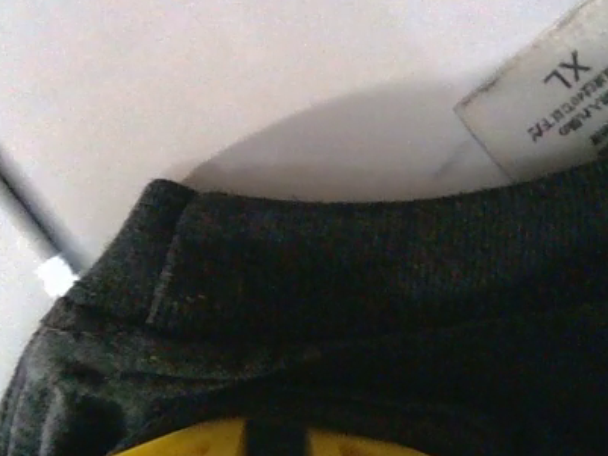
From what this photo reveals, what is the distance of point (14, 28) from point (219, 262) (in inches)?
1.85

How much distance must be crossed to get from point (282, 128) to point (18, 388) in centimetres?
6.0

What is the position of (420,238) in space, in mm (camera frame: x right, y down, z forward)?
(17, 2, 91)

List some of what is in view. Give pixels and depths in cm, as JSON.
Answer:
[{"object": "white fabric label", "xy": [602, 59], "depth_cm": 8.6}]

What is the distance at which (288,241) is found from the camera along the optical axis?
0.301 ft

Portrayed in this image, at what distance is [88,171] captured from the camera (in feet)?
0.299

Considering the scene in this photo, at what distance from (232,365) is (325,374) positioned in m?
0.014

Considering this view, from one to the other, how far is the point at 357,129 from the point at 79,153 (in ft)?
0.140

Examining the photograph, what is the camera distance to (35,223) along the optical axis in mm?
93

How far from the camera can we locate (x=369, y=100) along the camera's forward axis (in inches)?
3.47

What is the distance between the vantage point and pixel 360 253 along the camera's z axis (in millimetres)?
92

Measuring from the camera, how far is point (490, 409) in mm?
91

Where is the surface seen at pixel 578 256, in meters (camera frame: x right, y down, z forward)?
(0.040, 0.004, 0.090)

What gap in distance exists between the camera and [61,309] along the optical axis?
0.302 feet

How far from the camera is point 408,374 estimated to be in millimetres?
90
